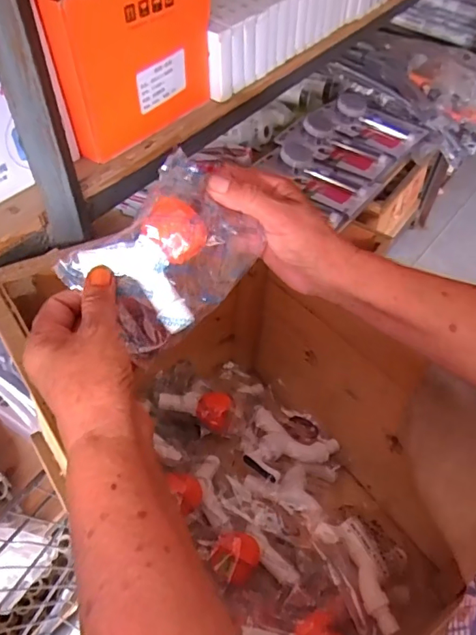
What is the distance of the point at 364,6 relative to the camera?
27.83 inches

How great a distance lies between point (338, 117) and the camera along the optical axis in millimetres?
1448

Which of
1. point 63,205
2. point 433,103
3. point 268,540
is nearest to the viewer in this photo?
point 63,205

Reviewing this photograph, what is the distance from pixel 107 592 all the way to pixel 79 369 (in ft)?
0.356

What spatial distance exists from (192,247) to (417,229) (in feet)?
6.338

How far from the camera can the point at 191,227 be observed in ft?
1.063

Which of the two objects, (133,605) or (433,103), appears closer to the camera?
(133,605)

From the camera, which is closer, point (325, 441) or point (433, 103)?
point (325, 441)

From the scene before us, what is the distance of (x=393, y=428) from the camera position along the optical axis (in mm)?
505

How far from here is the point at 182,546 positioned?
22.4 cm

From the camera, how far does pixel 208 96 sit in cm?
54.9

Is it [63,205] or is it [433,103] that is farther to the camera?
[433,103]

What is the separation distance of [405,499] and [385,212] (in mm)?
1252

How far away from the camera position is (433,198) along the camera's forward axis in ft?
6.560

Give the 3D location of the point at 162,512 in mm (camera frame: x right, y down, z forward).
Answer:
(-35, 91, 230)

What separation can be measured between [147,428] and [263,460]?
295 mm

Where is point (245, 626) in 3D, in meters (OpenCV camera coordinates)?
(0.006, 0.252, 0.403)

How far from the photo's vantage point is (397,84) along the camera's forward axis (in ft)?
4.798

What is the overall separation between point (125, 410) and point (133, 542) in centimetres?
6.7

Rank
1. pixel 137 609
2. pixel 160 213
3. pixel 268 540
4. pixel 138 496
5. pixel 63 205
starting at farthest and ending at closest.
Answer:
pixel 268 540
pixel 63 205
pixel 160 213
pixel 138 496
pixel 137 609

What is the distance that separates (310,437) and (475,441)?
24.0cm

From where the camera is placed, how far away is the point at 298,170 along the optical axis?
4.184 ft

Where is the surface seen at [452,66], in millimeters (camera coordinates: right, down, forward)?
(600, -701, 1383)
